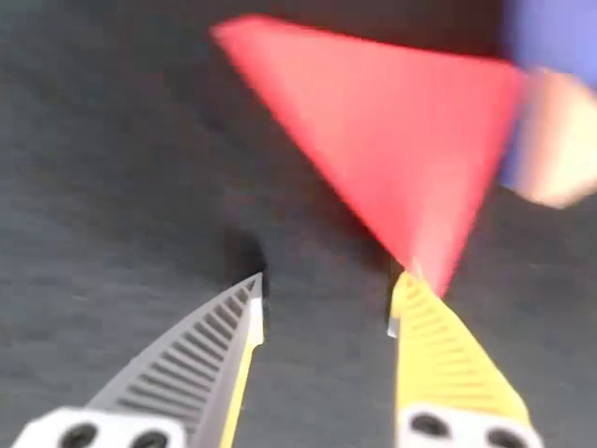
Operator: How far from the camera would you say the red triangle at 394,140 is?
Robot: 105 mm
Operator: Of point 100,164 and point 381,259, which sits deeper in the scene?
Robot: Point 381,259
Operator: Is point 118,242 or point 529,218 the nearer one?
Robot: Point 118,242
Operator: From this vantage point, how far off is point 115,301?
Robot: 114 mm
Operator: Measure the red triangle at 394,140 to point 118,242, straight line.
Robot: 72 mm
Operator: Distance of point 95,294 from the lens?
Robot: 112 mm
